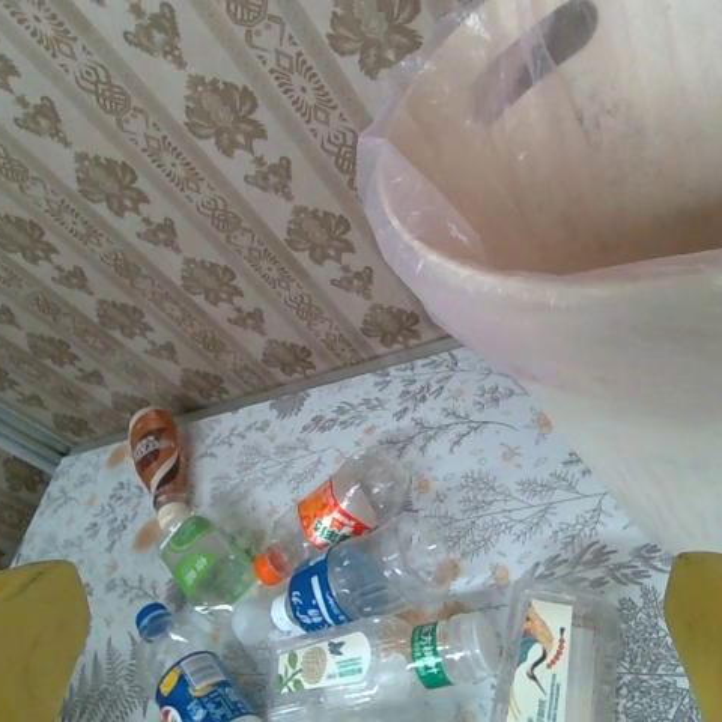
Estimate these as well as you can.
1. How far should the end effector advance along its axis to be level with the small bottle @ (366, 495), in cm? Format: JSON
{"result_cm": 32.7}
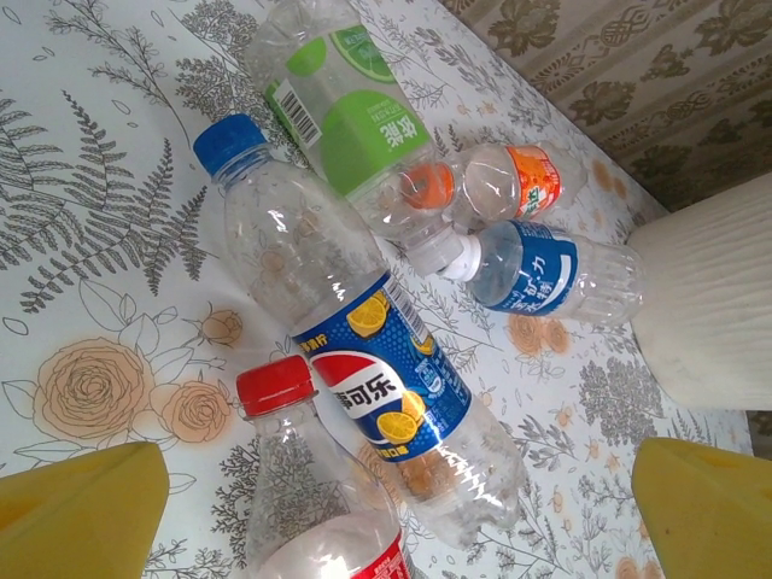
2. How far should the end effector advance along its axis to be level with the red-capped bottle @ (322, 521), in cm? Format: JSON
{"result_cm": 5.0}
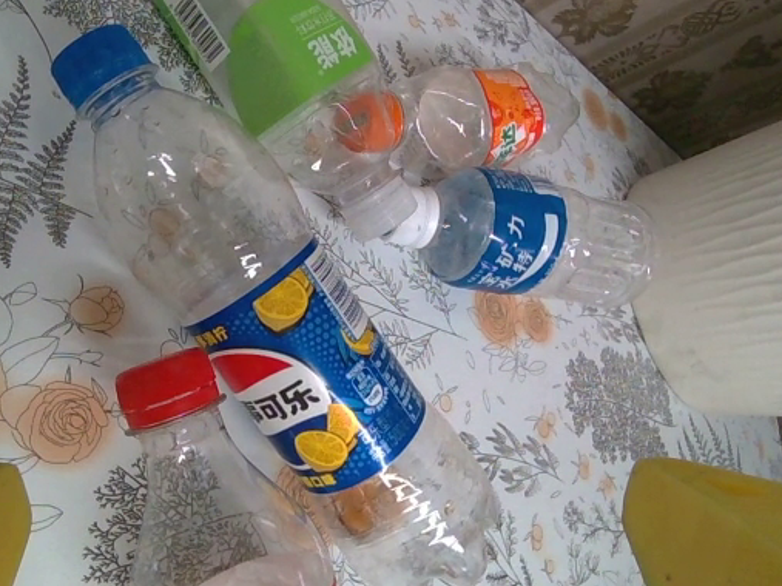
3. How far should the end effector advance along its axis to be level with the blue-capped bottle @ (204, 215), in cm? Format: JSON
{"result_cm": 11.4}
